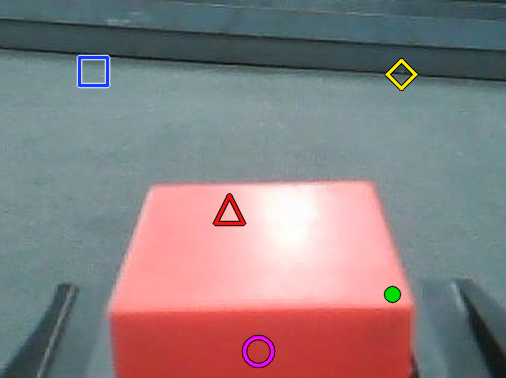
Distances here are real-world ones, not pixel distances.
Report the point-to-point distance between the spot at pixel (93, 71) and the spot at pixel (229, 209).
84.7cm
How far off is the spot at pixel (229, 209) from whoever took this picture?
10.5cm
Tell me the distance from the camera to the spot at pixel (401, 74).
96.3cm
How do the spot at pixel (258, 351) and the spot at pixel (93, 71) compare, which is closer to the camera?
the spot at pixel (258, 351)
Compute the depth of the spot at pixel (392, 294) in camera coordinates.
8.5cm
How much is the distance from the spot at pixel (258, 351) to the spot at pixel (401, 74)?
91.3cm
